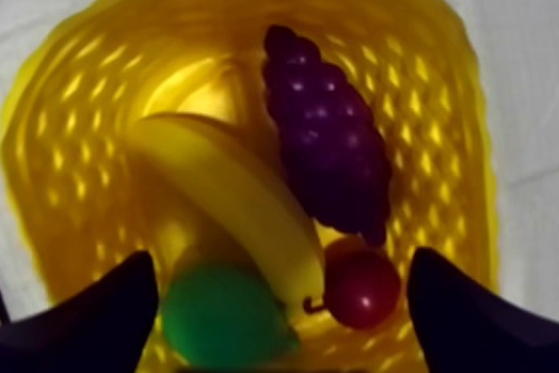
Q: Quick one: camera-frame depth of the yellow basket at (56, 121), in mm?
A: 147 mm
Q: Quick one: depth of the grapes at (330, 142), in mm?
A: 191 mm
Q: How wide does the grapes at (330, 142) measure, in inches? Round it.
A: 2 in
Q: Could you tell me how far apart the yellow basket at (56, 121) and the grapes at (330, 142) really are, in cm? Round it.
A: 12 cm
